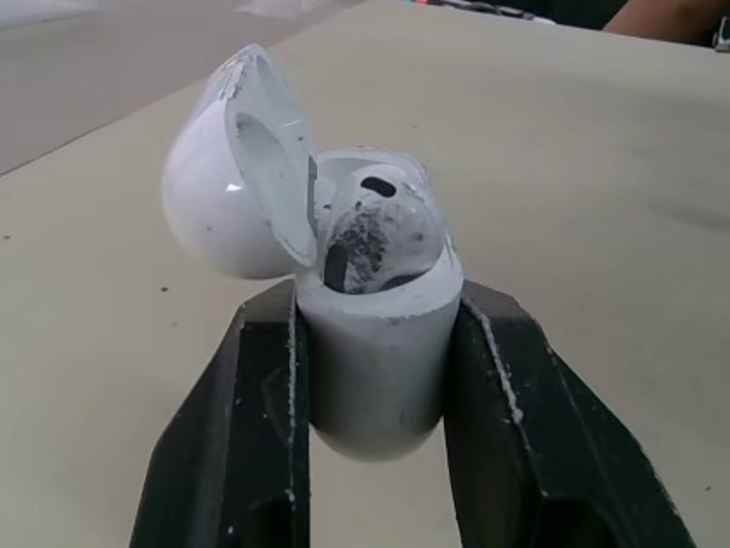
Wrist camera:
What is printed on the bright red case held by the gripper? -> The case held by the gripper is white rather than red, and no print is visible on it.
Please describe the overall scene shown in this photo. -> A dark gripper is holding a white earbud case with its lid open, revealing an earbud marked with dark smudges inside. Beneath it is a pale, beige surface with a few small dark specks. Part of a person's arm is visible at the upper right.
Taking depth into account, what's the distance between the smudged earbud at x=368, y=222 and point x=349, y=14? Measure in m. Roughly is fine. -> 0.52
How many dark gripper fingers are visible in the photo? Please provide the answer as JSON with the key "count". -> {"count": 2}
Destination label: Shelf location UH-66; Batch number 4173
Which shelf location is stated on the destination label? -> The stated shelf location is UH-66.
